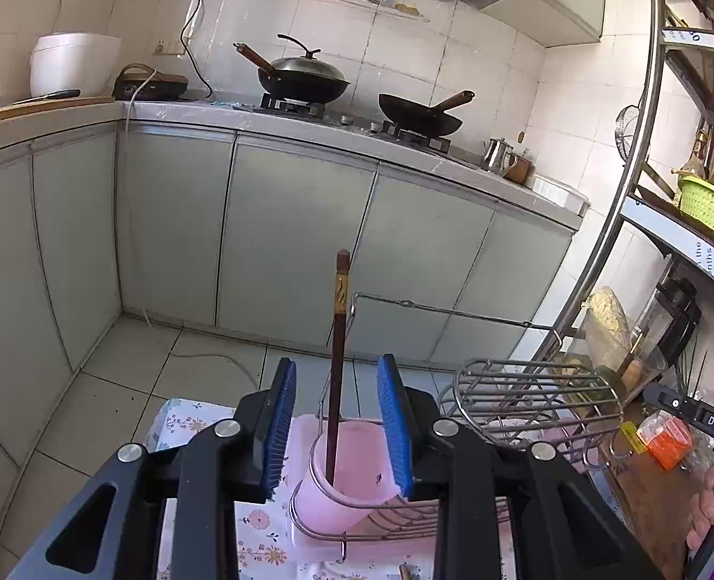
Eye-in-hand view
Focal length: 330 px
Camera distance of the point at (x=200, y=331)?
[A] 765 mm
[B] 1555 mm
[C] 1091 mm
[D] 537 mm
C
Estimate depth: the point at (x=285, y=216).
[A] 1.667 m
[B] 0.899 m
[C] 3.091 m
B
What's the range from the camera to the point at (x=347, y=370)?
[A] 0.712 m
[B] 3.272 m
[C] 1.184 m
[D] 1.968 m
C
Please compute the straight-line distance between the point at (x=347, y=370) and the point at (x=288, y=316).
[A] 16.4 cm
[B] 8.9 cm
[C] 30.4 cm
C
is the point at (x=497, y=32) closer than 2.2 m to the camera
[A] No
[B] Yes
B
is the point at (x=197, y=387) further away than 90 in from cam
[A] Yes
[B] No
B
